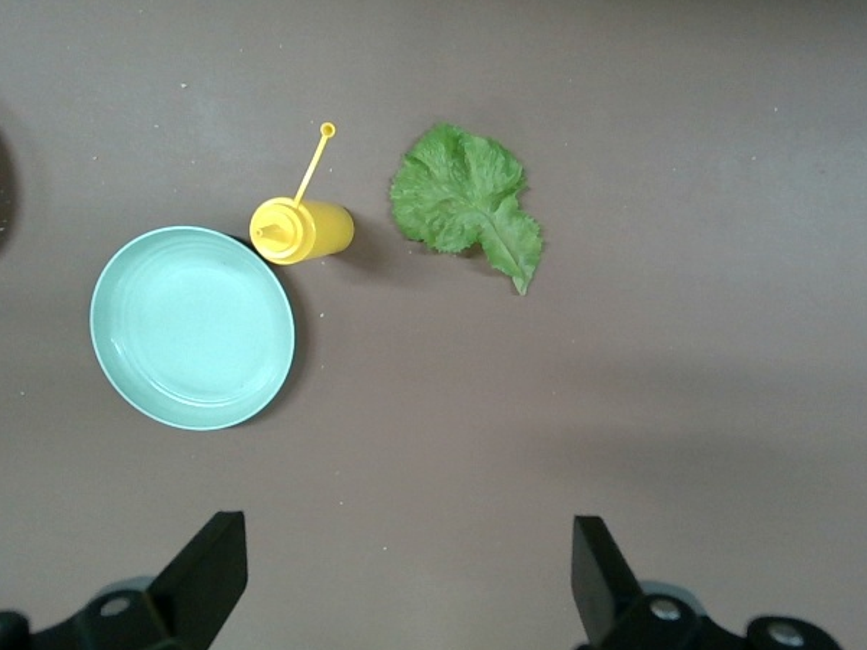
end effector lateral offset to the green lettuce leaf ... 2.1 cm to the right
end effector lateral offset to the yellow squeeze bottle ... 9.6 cm to the left
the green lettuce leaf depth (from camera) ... 51.3 cm
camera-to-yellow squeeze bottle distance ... 38.5 cm
